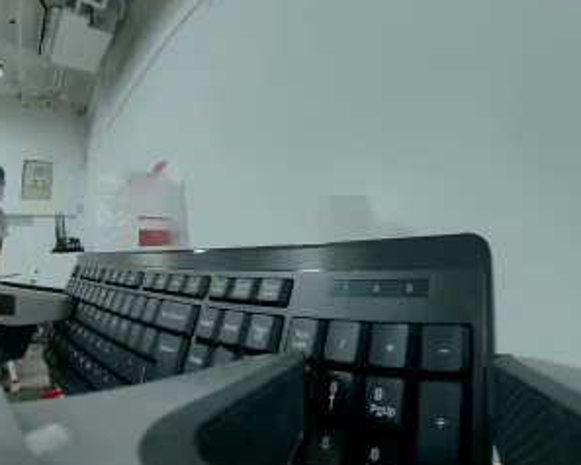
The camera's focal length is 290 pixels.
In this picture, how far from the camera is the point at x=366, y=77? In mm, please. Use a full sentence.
From where the picture was taken, the point at x=366, y=77 is about 528 mm away.
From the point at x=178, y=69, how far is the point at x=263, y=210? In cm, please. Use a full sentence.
As the crow flies, the point at x=178, y=69 to the point at x=263, y=210 is 100.0 cm.
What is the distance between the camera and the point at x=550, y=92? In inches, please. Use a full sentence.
In camera coordinates, the point at x=550, y=92 has a depth of 11.0 in.
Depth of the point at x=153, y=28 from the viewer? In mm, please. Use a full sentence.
The point at x=153, y=28 lies at roughly 1865 mm from the camera.
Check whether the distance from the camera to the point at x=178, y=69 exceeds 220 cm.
no
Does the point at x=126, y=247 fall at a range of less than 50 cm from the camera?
no
